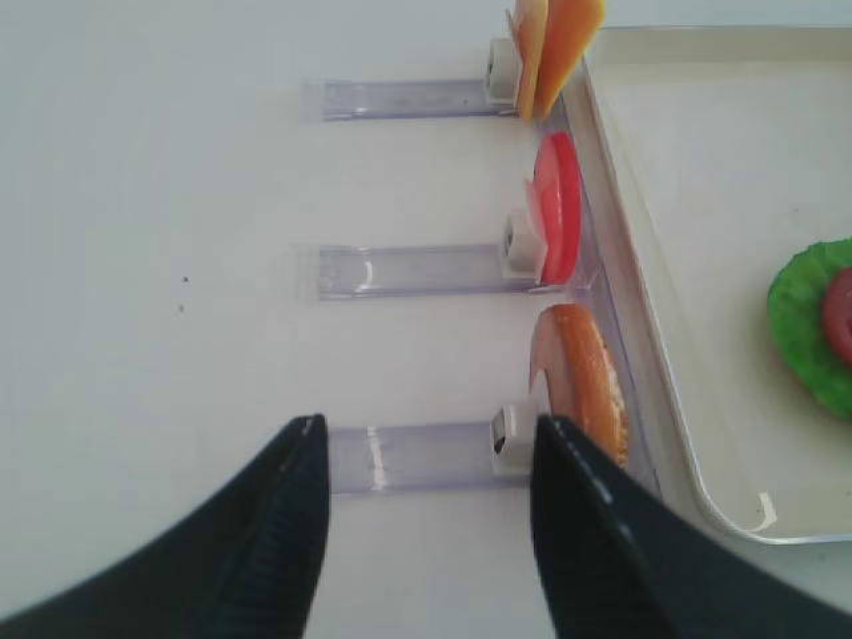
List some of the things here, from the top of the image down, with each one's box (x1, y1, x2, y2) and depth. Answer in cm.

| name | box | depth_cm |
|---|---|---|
| orange toy cheese slice | [535, 0, 604, 117] | 38.8 |
| orange toy cheese slice | [507, 0, 548, 120] | 39.7 |
| white tray | [587, 28, 852, 543] | 44.6 |
| red toy tomato | [530, 132, 582, 285] | 32.9 |
| green toy lettuce | [768, 237, 852, 419] | 36.0 |

